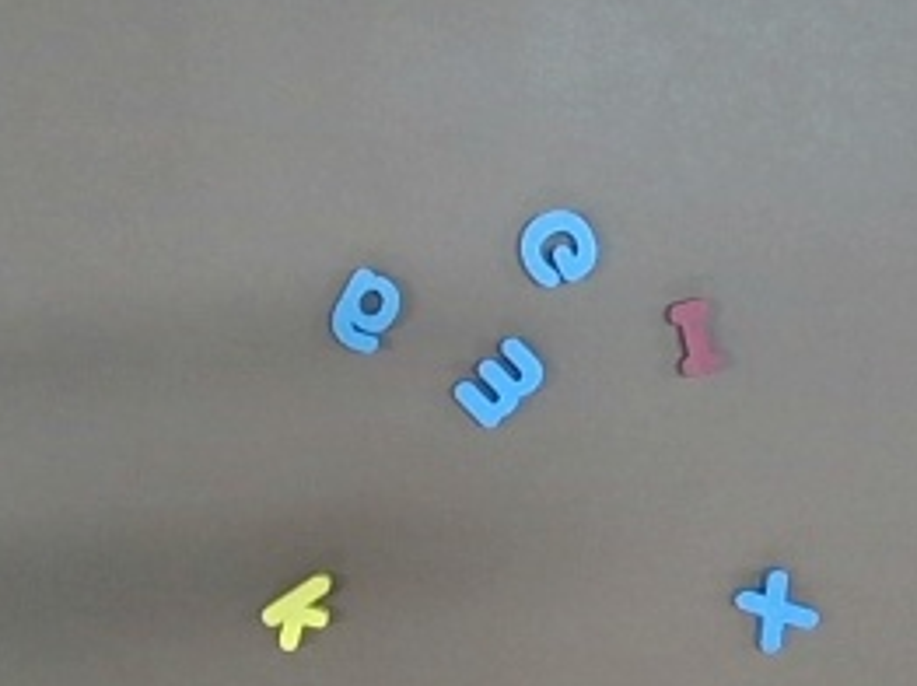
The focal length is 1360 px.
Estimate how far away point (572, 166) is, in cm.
57.0
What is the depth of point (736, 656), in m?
0.604
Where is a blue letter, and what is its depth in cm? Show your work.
Position in the image: (495, 393)
Endpoints: (469, 413), (531, 352)
Size in the image = sqrt((531 - 469)**2 + (413 - 352)**2) = 87 px
Real size ~ 3.7 cm
Distance from the camera = focal length * real size / size in the image = 1360 * 3.7 / 87 = 57.8 cm
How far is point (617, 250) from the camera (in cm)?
57.6
